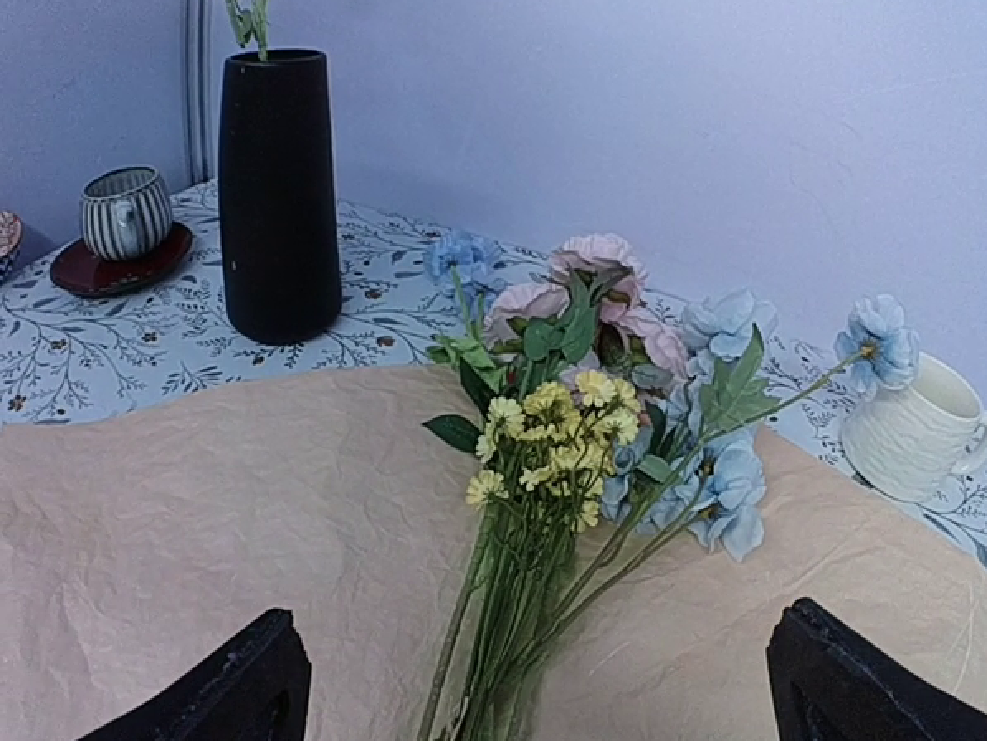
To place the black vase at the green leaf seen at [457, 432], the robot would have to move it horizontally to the right in the image.
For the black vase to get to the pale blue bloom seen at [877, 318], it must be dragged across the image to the right.
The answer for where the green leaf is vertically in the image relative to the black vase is down.
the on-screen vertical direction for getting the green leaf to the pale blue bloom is up
